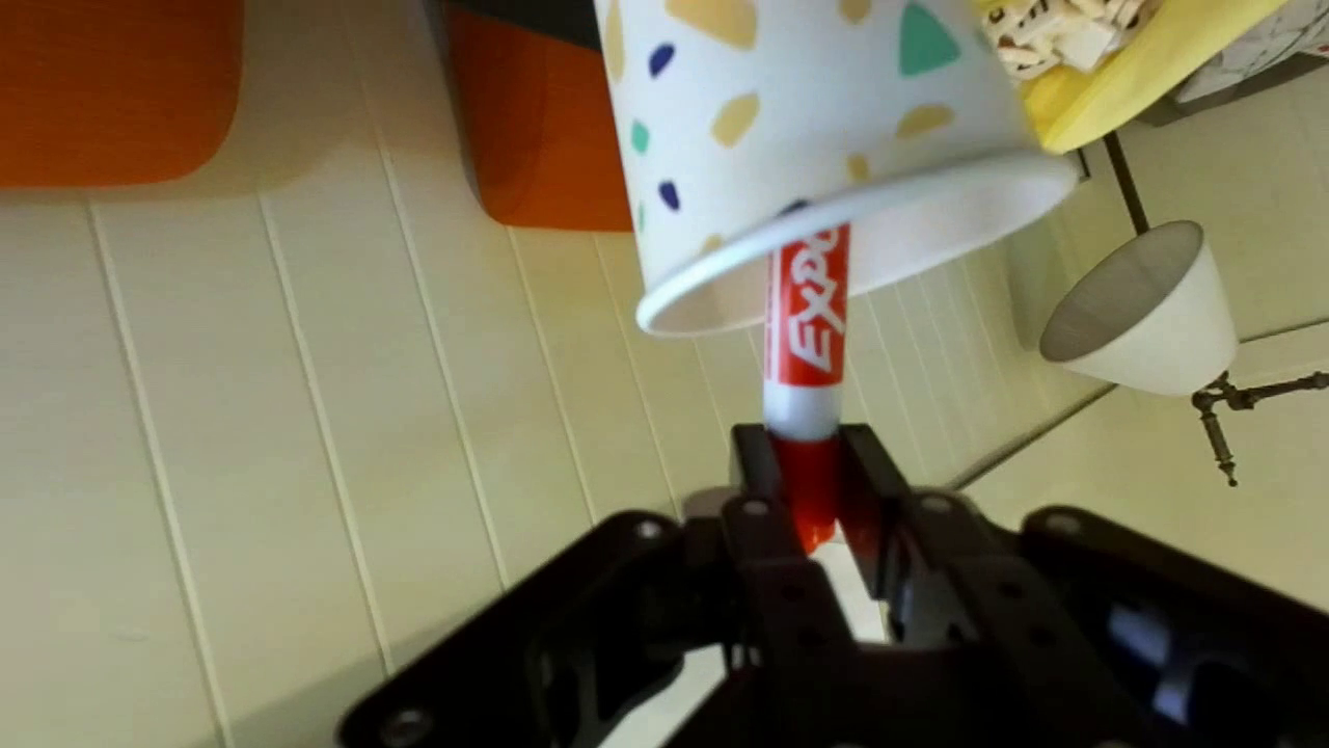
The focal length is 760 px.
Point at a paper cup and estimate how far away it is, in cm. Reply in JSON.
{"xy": [789, 115], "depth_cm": 12.7}
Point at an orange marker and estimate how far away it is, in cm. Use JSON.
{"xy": [813, 332], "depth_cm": 15.8}
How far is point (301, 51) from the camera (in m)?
0.475
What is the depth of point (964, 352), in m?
1.077
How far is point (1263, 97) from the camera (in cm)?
158.8
